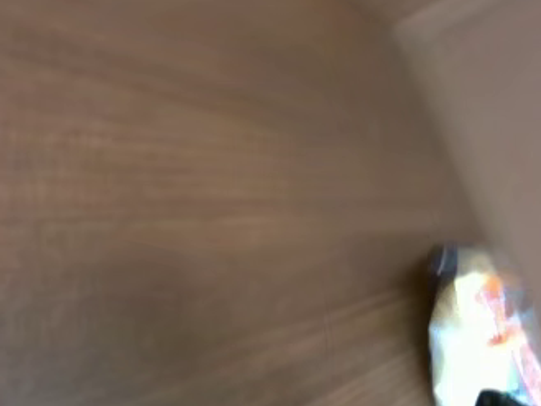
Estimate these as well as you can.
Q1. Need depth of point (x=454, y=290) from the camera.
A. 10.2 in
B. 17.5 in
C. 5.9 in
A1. A

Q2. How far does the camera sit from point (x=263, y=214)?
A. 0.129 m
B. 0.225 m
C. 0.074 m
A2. B

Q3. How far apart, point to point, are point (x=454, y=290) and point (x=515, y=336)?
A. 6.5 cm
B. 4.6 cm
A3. B

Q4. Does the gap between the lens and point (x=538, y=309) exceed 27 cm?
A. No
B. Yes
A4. B

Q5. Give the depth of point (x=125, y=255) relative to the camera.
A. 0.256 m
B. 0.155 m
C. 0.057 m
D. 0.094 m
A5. B

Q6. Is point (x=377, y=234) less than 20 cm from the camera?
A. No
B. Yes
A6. A

